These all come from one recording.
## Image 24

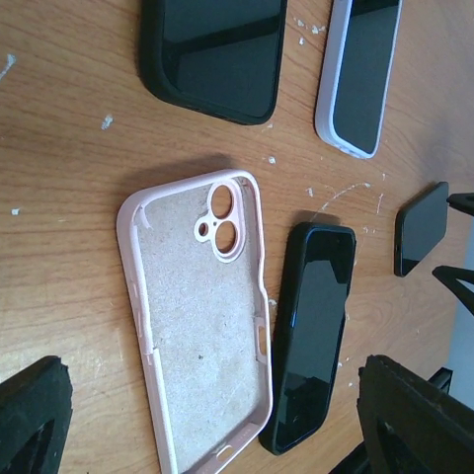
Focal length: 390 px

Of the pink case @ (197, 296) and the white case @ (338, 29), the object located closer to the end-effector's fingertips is the pink case.
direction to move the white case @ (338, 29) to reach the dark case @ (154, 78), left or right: left
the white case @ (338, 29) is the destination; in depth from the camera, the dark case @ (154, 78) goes farther
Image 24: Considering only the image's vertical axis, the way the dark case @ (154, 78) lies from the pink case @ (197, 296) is up.
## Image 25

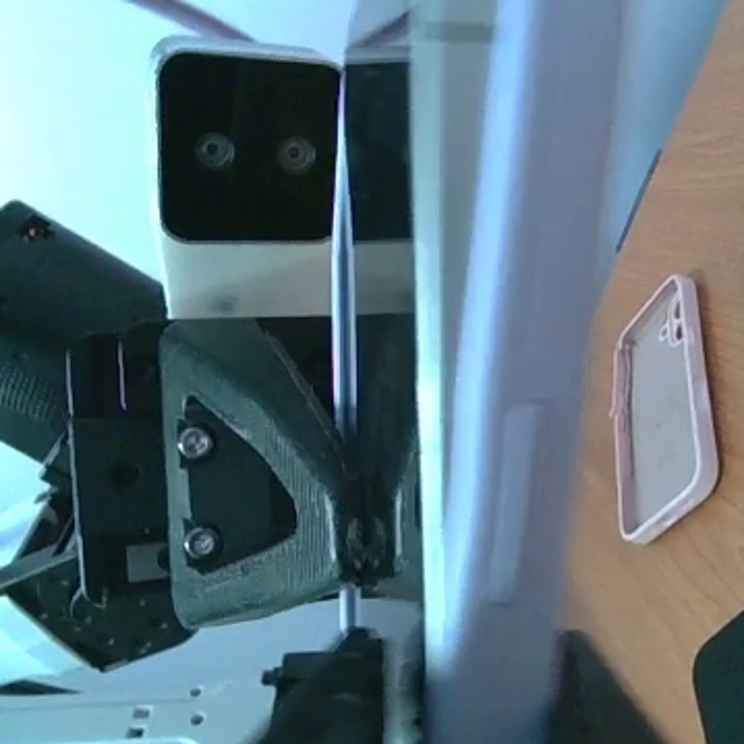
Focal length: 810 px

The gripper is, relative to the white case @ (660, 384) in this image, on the left.
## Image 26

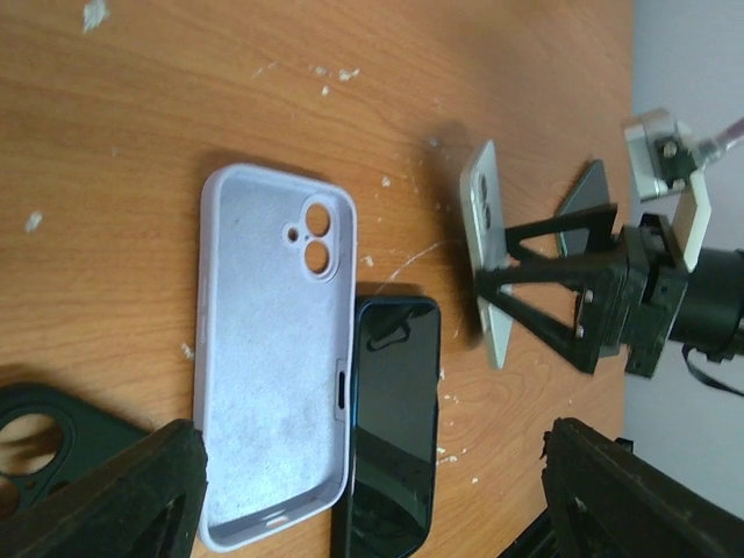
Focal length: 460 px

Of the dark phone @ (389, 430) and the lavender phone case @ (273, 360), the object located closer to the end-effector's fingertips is the lavender phone case.
